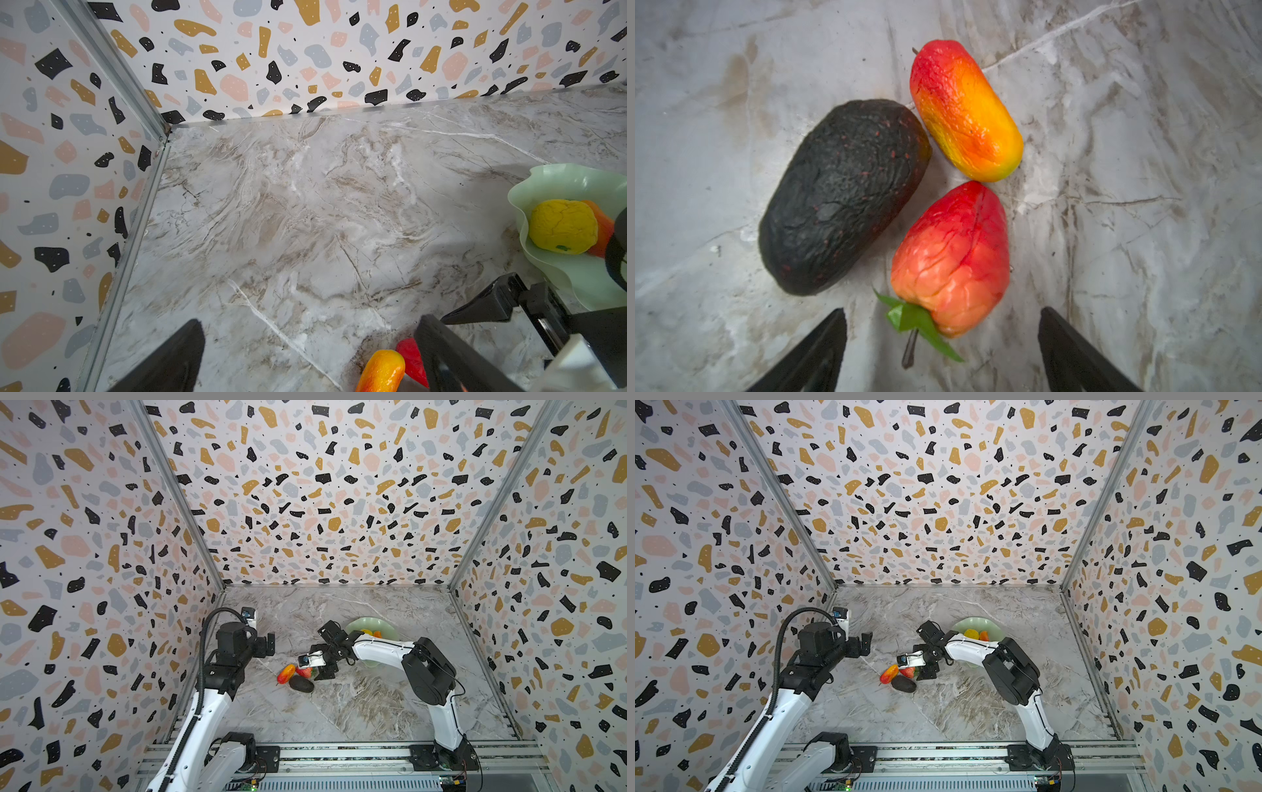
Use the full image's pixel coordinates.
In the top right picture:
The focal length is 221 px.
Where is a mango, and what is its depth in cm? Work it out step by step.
Position in the image: (964, 109)
Edge pixels: (921, 49), (1004, 178)
Size in the image = √((1004 − 921)² + (178 − 49)²) = 153 px
Actual size ≈ 7.7 cm
Distance from the camera = focal length × actual size ÷ size in the image = 221 × 7.7 ÷ 153 = 11.1 cm
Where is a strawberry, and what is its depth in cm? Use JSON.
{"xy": [950, 258], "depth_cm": 8.7}
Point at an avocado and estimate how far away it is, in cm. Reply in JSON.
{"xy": [841, 196], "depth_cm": 8.2}
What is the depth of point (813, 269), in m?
0.084
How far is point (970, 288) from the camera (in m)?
0.088
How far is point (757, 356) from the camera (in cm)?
10.7
